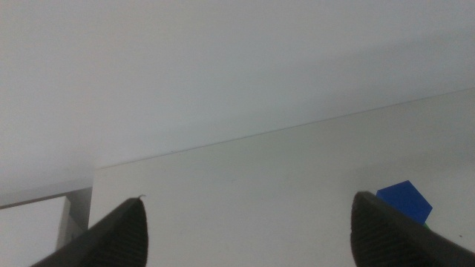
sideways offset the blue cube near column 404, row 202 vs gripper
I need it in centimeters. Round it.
Roughly 22 cm right for the blue cube near column 404, row 202.
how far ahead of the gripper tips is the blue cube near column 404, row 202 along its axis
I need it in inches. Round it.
That'd be 11 in.
